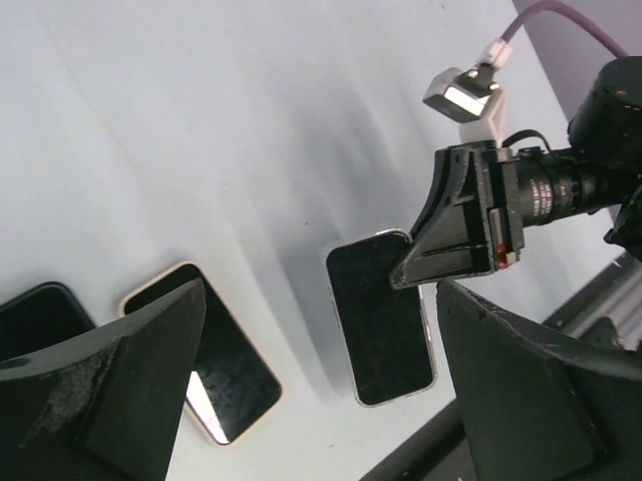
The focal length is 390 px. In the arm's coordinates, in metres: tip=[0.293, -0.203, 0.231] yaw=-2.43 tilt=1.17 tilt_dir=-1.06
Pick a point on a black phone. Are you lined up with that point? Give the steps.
Black phone: pixel (45, 316)
Going straight down, the gripper lands at: (217, 319)
Gap right in the image ≈ -0.124 m
Gap up in the image ≈ 0.000 m
Image right, in the arm's axes = (cos(yaw), sin(yaw)) = (cos(-2.43), sin(-2.43)) = (-0.757, -0.653)
Image up, in the arm's axes = (-sin(yaw), cos(yaw)) = (0.653, -0.757)
Move = gap right × image right + gap up × image up = -0.124 × (-0.757, -0.653) + 0.000 × (0.653, -0.757) = (0.094, 0.081) m
Target = tip + move = (0.293, -0.203) + (0.094, 0.081) = (0.387, -0.122) m
Distance to move = √(0.094² + 0.081²) = 0.124 m
Lined up (within 0.02 m)? 0.124 ≥ 0.02, so no
